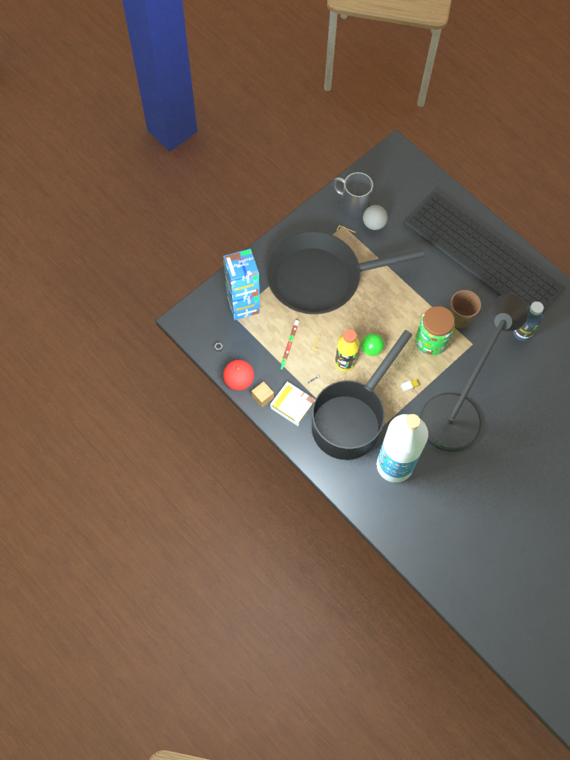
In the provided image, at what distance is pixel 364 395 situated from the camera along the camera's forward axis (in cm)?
231.7

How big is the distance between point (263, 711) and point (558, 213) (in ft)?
6.954

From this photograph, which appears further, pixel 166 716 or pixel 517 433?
pixel 166 716

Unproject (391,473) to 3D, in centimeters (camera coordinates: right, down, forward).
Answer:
(24.6, 21.5, 222.0)

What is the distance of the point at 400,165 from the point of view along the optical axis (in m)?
2.619

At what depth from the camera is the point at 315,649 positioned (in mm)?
3048

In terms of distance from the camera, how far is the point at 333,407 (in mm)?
2345

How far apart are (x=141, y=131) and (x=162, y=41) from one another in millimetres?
605

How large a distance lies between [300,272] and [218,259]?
1141 millimetres

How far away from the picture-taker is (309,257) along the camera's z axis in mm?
2502

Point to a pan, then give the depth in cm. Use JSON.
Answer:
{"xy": [320, 272], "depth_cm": 248.6}

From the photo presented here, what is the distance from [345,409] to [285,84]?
6.551ft

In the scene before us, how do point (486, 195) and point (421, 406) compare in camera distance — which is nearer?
point (421, 406)

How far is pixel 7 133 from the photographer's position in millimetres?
3774

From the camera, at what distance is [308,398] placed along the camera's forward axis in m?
2.325

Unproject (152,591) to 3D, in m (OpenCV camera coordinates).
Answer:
(-0.429, 0.686, 3.109)

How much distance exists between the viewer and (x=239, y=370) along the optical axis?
2309 millimetres

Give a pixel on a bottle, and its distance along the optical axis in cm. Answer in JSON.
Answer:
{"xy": [531, 322], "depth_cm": 233.1}

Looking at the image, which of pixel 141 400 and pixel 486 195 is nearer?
pixel 141 400
